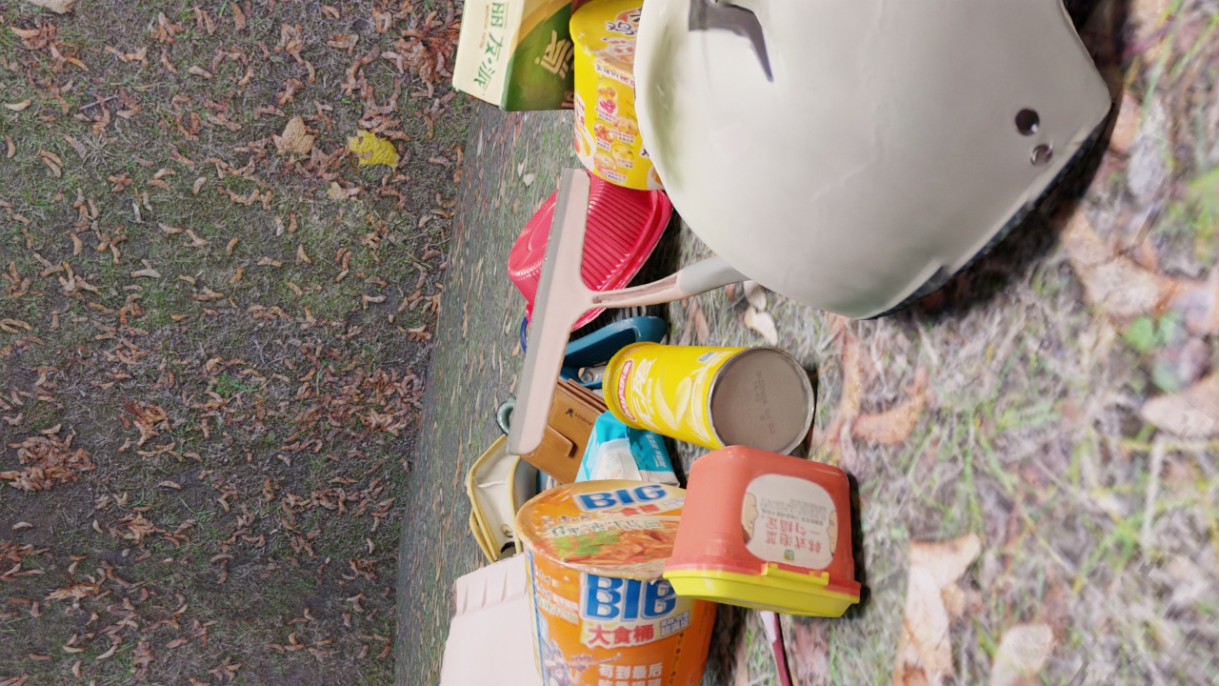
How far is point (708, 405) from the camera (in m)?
0.572
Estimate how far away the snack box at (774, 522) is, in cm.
47.1
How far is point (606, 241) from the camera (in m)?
0.791
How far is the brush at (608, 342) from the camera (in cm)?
80.8
